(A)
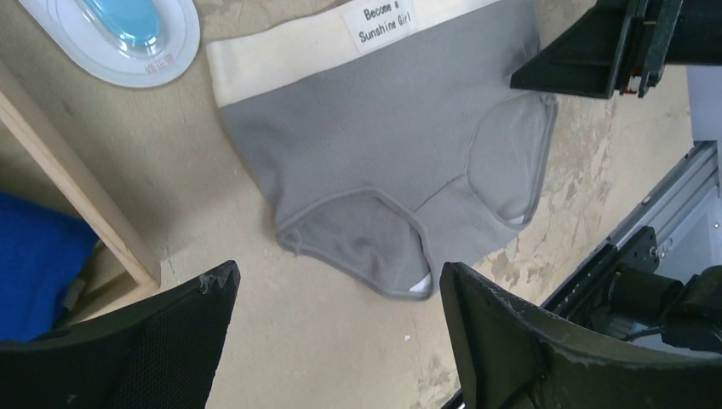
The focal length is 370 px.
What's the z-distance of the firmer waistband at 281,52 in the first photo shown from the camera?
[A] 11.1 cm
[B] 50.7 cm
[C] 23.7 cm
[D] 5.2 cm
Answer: [C]
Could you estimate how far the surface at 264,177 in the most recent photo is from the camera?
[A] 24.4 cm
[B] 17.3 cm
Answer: [A]
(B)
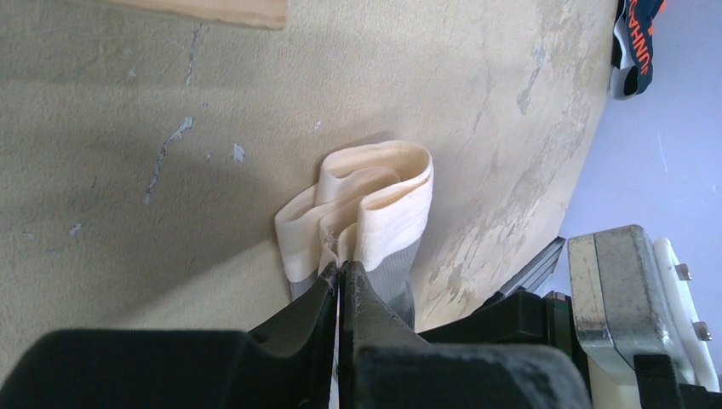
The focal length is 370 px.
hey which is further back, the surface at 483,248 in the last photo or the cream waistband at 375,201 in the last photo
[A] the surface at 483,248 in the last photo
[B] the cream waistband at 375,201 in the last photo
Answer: [A]
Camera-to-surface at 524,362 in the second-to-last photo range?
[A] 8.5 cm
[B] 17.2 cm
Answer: [A]
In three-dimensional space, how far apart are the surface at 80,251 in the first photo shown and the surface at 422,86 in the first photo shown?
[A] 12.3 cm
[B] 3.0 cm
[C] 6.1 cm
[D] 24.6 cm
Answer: [D]
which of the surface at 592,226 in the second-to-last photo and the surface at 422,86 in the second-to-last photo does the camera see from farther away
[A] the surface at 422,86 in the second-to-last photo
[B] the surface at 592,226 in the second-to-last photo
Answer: [B]
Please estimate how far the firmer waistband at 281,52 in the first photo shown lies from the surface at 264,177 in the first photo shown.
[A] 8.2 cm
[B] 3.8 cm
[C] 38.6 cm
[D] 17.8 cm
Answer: [A]
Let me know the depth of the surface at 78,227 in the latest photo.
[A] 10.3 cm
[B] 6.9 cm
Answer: [A]
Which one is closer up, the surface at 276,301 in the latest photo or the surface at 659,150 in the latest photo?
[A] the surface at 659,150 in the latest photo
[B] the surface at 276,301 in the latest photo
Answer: [B]
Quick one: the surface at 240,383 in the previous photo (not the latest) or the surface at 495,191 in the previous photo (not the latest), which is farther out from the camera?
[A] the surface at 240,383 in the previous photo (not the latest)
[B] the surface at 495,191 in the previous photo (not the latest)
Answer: [B]
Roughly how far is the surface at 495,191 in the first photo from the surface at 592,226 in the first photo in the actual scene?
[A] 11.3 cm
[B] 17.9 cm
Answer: [B]
